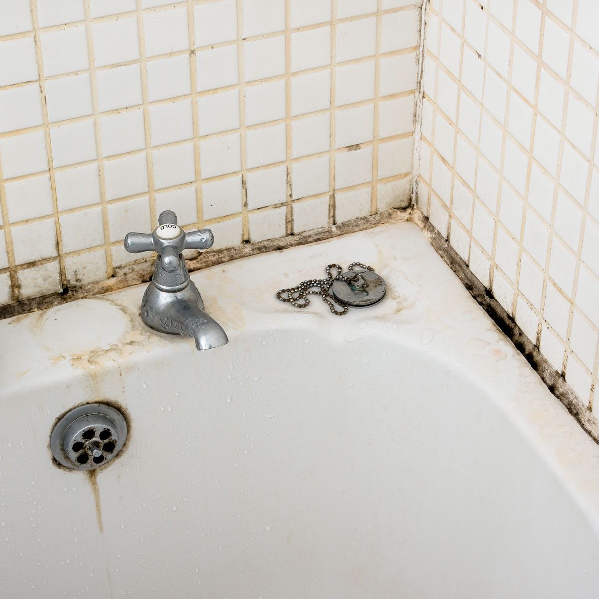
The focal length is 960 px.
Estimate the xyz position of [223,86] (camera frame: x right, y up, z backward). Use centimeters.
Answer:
(-9, 25, -113)

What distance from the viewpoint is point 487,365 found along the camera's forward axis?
1126 mm

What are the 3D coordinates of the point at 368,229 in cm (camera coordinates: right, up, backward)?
(10, 10, -132)

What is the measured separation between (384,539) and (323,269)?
374mm

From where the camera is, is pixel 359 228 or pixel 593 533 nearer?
pixel 593 533

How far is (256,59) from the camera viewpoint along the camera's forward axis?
1.12 m

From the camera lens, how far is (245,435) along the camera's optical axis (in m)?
1.24

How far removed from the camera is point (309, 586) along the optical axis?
1351 mm

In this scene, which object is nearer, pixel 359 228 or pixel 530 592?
pixel 530 592

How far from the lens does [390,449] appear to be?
124 cm

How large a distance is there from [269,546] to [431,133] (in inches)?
23.6

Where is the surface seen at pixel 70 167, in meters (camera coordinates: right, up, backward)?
(-0.26, 0.15, -1.11)

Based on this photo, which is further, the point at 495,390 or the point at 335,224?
the point at 335,224

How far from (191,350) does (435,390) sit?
0.30 m

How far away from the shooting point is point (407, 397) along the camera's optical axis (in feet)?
3.94

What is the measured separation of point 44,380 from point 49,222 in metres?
0.19

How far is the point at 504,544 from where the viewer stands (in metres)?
1.11

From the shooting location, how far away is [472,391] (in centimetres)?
112

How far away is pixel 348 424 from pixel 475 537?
22 centimetres

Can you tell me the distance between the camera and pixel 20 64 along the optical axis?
1.02m

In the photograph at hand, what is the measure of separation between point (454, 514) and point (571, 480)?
0.70 ft
